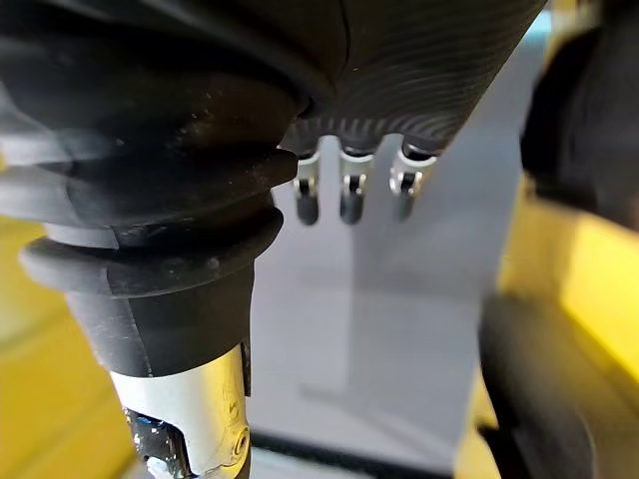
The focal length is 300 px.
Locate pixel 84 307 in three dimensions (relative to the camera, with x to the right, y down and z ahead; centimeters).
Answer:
(-4.6, 1.1, 6.1)

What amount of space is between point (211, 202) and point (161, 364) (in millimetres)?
40

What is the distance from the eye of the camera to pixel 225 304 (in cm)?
6.8

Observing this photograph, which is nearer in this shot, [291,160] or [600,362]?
[291,160]

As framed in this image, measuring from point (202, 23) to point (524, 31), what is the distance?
0.067 meters

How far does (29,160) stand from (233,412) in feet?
0.235

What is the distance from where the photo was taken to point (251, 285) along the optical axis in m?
0.074

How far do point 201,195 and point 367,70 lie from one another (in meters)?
0.047

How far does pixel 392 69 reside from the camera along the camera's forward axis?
6.7 centimetres

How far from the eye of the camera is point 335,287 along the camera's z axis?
0.597 meters

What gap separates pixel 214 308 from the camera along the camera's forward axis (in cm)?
6.7

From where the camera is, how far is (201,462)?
79 mm

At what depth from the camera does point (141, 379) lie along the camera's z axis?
0.225ft

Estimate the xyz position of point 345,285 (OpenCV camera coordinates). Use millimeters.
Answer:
(67, 66, 587)

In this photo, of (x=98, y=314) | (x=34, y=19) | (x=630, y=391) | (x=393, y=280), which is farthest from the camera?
(x=393, y=280)

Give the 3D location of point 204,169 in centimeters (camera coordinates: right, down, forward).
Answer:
(-1.8, -1.4, 5.1)

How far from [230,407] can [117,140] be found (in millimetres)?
69

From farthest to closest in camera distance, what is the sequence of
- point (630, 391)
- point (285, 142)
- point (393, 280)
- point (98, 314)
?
point (393, 280), point (630, 391), point (285, 142), point (98, 314)

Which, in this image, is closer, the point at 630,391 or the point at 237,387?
the point at 237,387

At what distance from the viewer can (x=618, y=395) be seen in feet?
0.518

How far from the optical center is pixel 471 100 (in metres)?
0.082

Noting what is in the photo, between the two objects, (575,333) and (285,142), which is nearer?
(285,142)

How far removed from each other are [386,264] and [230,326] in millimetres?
493
